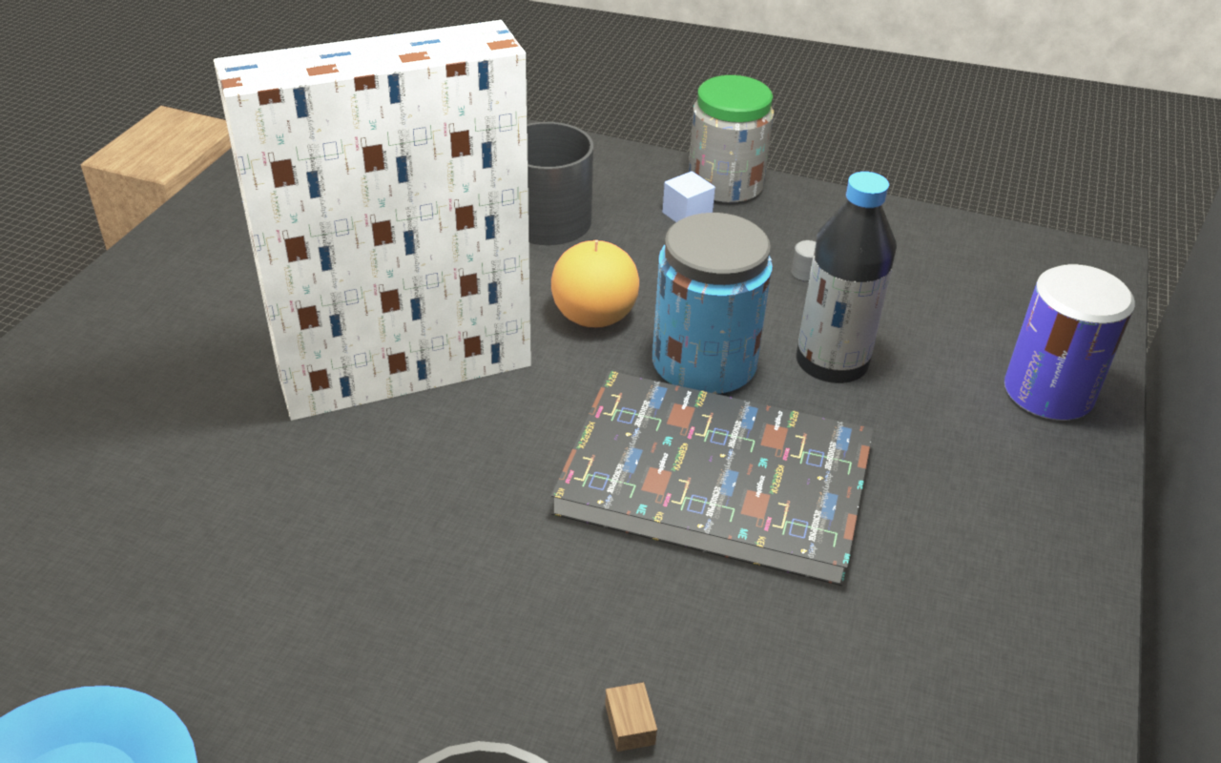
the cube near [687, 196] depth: 114 cm
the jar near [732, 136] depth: 114 cm
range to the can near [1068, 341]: 91 cm
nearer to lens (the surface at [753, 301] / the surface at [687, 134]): The surface at [753, 301]
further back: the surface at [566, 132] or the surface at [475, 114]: The surface at [566, 132]
